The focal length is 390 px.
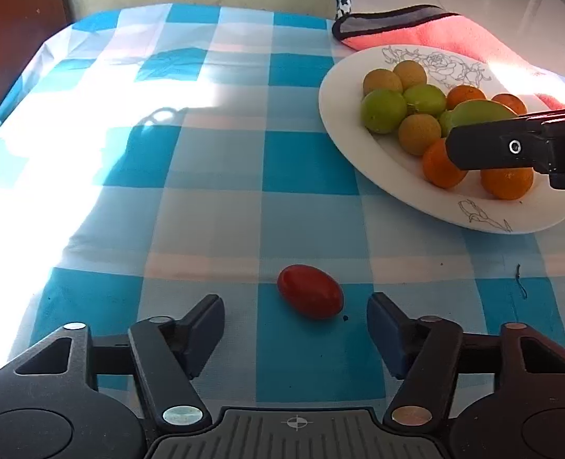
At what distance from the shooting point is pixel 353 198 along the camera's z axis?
22.0 centimetres

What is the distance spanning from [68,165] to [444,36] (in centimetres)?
34.4

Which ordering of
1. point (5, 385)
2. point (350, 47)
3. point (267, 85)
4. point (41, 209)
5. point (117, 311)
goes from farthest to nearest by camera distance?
1. point (350, 47)
2. point (267, 85)
3. point (41, 209)
4. point (117, 311)
5. point (5, 385)

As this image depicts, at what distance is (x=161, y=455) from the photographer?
5.1 cm

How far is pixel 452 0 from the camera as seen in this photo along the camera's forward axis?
1.327 metres

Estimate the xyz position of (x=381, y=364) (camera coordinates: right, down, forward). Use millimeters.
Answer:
(44, 61, 165)

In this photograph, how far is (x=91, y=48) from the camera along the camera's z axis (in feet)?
1.075

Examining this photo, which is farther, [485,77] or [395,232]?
[485,77]

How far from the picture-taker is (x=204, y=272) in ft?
0.617

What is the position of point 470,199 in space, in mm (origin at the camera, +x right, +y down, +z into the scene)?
(110, -16, 209)

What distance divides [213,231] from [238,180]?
1.52 inches

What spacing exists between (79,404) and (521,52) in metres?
1.532

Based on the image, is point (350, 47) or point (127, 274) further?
point (350, 47)

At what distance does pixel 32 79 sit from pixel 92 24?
98 mm

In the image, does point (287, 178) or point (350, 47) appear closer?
point (287, 178)

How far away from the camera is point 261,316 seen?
17.6 cm

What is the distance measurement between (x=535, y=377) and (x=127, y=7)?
47.2 centimetres

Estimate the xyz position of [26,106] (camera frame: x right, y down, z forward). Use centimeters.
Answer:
(-22.1, -10.2, 27.2)

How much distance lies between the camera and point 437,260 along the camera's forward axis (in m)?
0.195

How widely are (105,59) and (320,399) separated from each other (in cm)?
33.2

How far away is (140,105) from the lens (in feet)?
0.874

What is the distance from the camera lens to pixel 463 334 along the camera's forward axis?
0.300 feet

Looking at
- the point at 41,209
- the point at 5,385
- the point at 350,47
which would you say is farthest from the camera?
the point at 350,47
